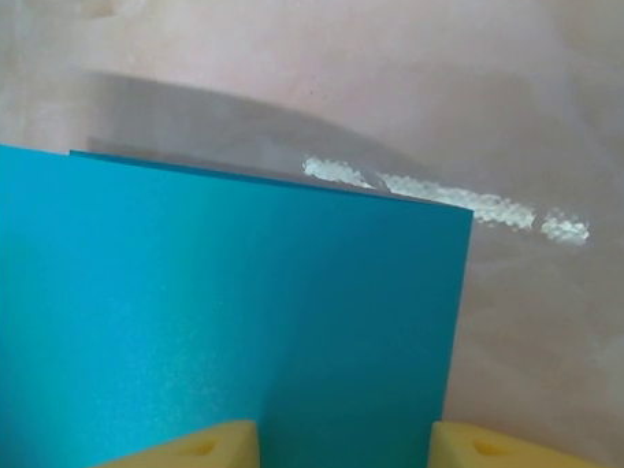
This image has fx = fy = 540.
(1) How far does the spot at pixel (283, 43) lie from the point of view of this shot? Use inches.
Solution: The depth is 4.0 in.
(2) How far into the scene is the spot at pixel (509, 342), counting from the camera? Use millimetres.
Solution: Estimated at 84 mm.
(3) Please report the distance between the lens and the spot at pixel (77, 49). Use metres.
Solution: I'd estimate 0.131 m.
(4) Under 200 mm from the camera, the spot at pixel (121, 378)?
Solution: yes
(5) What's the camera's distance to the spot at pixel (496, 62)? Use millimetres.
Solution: I'd say 82 mm.
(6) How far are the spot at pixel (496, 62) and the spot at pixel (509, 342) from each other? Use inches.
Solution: Close to 1.7 in.
